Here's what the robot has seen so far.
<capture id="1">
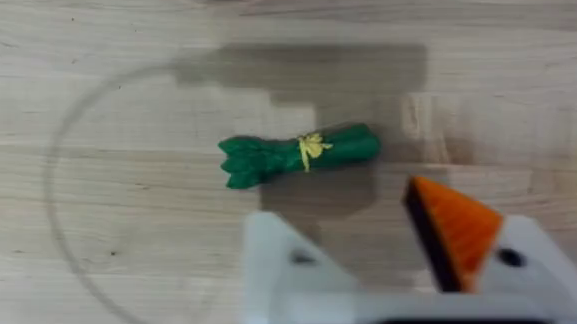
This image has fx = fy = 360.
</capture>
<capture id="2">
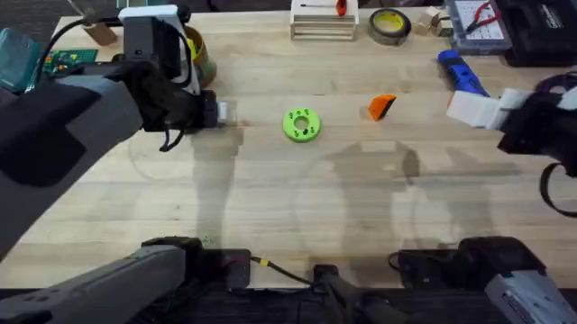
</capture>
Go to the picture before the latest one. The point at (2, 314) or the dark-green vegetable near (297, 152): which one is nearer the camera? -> dark-green vegetable near (297, 152)
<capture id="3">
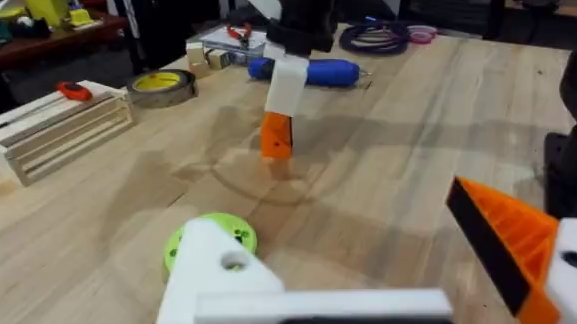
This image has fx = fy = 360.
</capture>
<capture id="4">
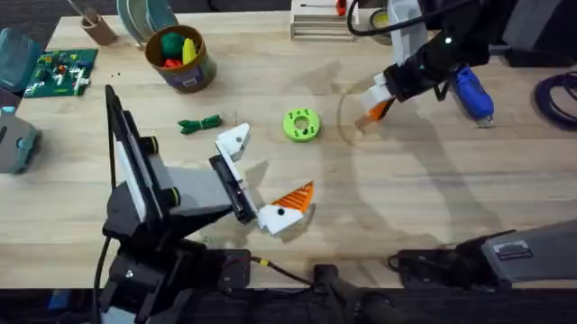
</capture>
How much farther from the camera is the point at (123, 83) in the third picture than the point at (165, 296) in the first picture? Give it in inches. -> 93.6
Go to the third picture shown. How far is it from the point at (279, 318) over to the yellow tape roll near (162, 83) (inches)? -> 25.2
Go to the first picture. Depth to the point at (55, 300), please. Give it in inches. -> 10.4
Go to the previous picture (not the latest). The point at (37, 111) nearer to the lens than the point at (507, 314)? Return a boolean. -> false
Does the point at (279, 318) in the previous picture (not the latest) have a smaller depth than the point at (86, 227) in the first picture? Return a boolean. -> true
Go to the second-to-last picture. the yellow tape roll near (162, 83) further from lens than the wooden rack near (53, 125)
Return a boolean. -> true
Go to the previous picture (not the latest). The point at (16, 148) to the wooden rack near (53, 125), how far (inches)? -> 2.4
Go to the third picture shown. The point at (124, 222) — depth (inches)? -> 16.0
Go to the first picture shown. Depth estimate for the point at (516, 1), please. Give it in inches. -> 9.4
